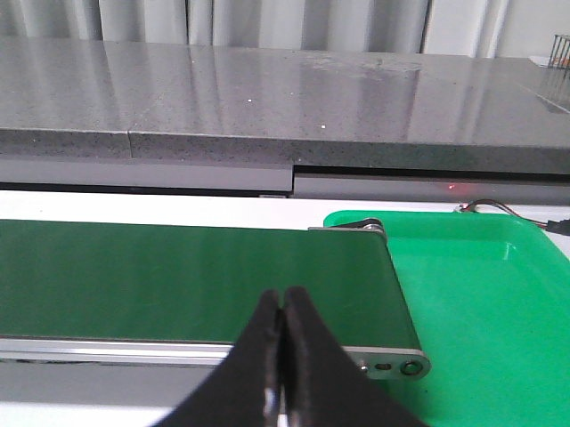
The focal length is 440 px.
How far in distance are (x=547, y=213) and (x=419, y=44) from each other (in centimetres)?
66.1

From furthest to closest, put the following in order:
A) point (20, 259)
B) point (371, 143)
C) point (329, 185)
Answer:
point (329, 185), point (371, 143), point (20, 259)

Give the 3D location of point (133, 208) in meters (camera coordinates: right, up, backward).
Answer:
(-0.202, -0.007, -0.598)

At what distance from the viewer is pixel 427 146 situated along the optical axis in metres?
0.593

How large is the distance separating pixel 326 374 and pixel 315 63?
0.979 metres

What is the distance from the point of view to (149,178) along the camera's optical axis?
0.626 m

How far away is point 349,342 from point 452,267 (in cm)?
24.5

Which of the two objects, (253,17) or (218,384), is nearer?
(218,384)

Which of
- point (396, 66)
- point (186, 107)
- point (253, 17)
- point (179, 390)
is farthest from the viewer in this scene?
point (253, 17)

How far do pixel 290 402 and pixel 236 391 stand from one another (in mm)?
25

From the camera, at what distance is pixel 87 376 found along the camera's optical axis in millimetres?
361

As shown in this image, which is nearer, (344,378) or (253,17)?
(344,378)

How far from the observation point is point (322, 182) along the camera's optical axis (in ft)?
2.081

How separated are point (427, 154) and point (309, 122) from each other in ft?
0.571

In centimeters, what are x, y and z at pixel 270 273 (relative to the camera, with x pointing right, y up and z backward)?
(-1.0, -6.2, -38.4)

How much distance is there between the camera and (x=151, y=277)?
1.228 ft

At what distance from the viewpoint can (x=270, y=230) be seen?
1.449 feet

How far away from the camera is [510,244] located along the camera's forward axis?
1.780 feet

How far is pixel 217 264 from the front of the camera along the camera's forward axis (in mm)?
392

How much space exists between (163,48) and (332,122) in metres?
0.596

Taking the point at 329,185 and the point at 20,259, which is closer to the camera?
the point at 20,259

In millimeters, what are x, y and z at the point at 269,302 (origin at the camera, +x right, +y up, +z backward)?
(-3, -23, -102)

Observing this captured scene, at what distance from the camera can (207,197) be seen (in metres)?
0.636
